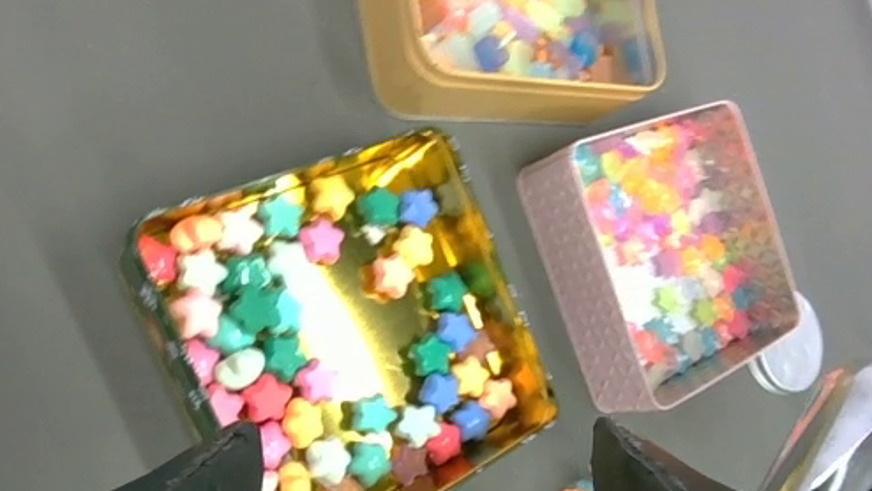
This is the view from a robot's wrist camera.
For alignment with the gold tin located at (362, 334), is a rightward move of the end effector required? Write 1 for yes and 0 for no. -> 0
How much approach distance remains between the fingertips and the pink tin located at (661, 246)? Round it. Tell me briefly. -> Around 29 cm forward.
Is the pink tin located at (661, 246) left or right of the gripper, and by how much? Round it. Tell me briefly. -> Looks like 17 cm right.
